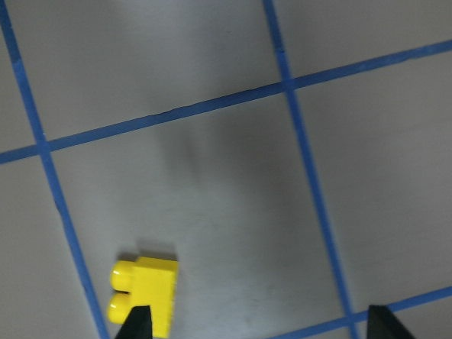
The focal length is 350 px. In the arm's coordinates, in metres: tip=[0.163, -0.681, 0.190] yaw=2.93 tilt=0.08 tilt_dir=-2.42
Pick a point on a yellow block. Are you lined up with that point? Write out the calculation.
Yellow block: at (146, 279)
Where the gripper would land: (239, 234)
Offset right in the image ~ -0.084 m
Offset up in the image ~ -0.031 m
Image right, in the arm's axes = (cos(yaw), sin(yaw)) = (cos(2.93), sin(2.93)) = (-0.978, 0.210)
Image up, in the arm's axes = (-sin(yaw), cos(yaw)) = (-0.210, -0.978)
Move = offset right * image right + offset up * image up = -0.084 * (-0.978, 0.210) + (-0.031) * (-0.210, -0.978) = (0.089, 0.013) m
New position = tip + move = (0.163, -0.681) + (0.089, 0.013) = (0.252, -0.668) m
Length of the move = sqrt(0.089**2 + 0.013**2) = 0.090 m
Lined up (within 0.02 m)? 0.090 >= 0.02, so no
